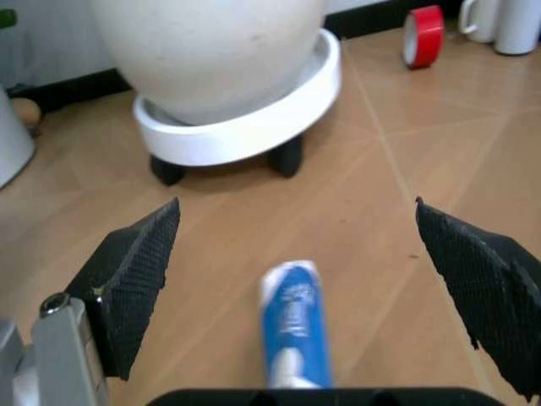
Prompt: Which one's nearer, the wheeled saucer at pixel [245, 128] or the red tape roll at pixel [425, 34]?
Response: The wheeled saucer

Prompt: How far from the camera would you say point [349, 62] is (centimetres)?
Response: 72.1 centimetres

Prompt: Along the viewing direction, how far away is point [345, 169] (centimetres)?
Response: 46.7 centimetres

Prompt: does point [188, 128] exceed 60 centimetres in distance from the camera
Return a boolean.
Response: False

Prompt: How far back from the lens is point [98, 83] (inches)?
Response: 36.7 inches

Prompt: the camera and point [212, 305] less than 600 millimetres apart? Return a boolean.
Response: True

